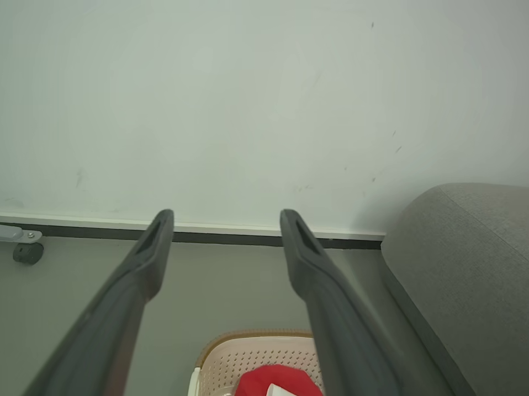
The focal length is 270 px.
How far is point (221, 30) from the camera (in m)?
0.500
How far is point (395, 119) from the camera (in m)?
0.626
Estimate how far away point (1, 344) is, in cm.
49.6
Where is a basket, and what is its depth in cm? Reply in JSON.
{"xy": [243, 351], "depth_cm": 44.7}
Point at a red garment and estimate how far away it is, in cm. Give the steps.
Location: (289, 378)
Edges: (239, 380), (311, 380)
Span in the image = 311 - 239 = 72 px
Actual span ≈ 12.9 cm
Distance = focal length * actual span / span in the image = 270 * 12.9 / 72 = 48.4 cm
